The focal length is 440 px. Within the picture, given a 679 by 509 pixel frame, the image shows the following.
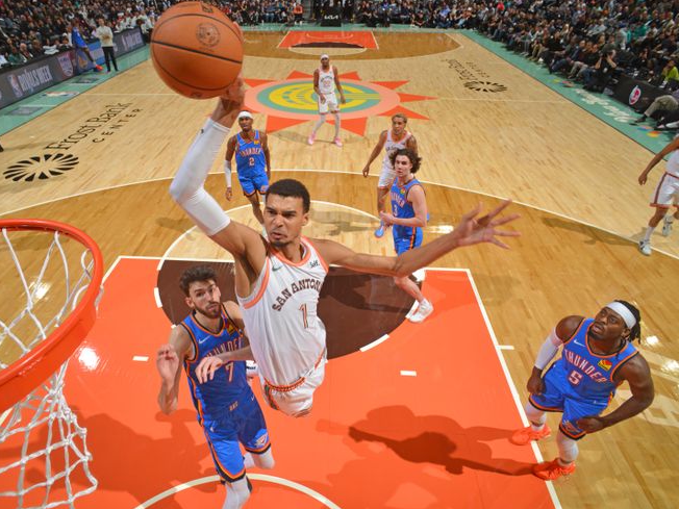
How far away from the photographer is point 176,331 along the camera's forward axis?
273 cm

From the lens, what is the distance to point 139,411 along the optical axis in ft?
13.4

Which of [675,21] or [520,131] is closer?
[520,131]

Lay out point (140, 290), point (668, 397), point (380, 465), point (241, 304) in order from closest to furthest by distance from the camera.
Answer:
point (241, 304) < point (380, 465) < point (668, 397) < point (140, 290)

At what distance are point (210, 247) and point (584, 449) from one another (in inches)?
200

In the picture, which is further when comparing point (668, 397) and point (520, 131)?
point (520, 131)

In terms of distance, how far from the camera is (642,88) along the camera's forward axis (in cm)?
1293

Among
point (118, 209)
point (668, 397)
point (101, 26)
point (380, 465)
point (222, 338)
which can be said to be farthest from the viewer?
point (101, 26)

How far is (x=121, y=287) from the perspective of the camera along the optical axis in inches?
216

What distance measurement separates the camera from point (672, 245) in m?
7.08

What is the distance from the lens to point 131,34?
64.2ft

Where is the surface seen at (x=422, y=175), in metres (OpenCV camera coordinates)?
(1.62, -1.56, 8.83)

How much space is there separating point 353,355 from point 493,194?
16.0 feet

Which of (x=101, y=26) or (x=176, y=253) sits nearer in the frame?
(x=176, y=253)

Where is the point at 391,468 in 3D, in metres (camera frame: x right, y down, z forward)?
(0.43, 1.82, 3.77)

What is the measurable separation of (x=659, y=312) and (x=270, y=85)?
12.4 m

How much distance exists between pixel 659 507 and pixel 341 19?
93.1 feet

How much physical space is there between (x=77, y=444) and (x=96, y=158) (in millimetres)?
7159

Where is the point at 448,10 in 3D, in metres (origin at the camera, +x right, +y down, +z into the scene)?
(6.32, -14.26, 26.24)

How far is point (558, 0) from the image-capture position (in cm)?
2367

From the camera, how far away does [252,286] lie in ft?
7.01

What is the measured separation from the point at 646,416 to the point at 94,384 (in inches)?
213

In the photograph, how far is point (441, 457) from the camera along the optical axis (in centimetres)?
389
